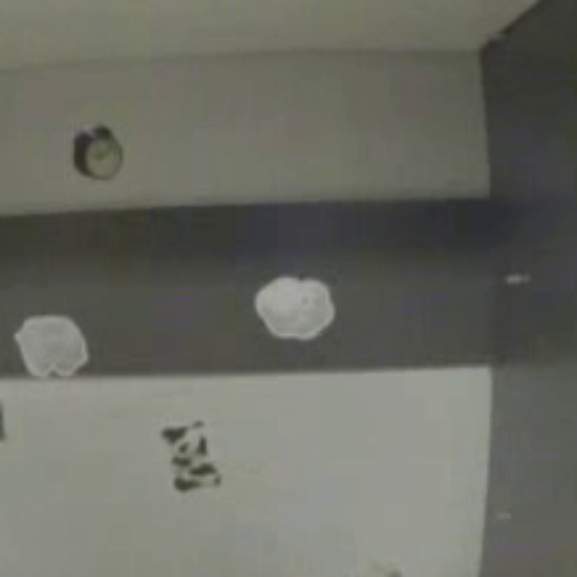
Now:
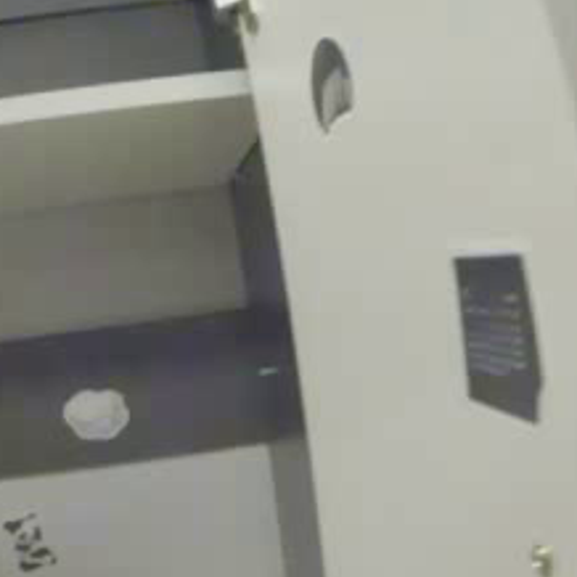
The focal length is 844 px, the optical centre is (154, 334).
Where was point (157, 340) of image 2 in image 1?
[377, 225]
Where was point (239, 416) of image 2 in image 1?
[465, 329]
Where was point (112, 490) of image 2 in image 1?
[299, 402]
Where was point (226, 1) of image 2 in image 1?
out of view
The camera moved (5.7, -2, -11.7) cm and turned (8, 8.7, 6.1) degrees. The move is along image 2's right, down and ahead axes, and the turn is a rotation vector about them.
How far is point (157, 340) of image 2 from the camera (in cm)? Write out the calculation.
In image 1: (377, 225)
Lens distortion: too large to triangulate
Depth by eye: about 68.2 cm
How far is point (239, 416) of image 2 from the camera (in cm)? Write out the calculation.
In image 1: (465, 329)
Lens distortion: too large to triangulate
Depth by eye: about 68.1 cm
